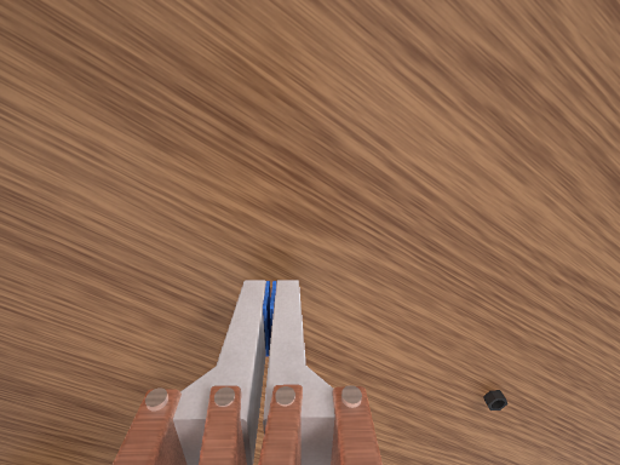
Which one is closer to the lens, the nut at (495, 400) or the point at (167, 189), in this image?
Answer: Should be the point at (167, 189).
Depth of the point at (453, 275) from the viewer?
Answer: Estimated at 13.9 centimeters.
Say the depth of the point at (240, 44).
Answer: About 9.5 centimeters from the camera.
What's the 3D distance the nut at (495, 400) to the point at (63, 92)?
Answer: Around 22.5 centimeters, point to point.
Depth to the point at (63, 92), please.
Answer: I'd say 9.7 centimeters.
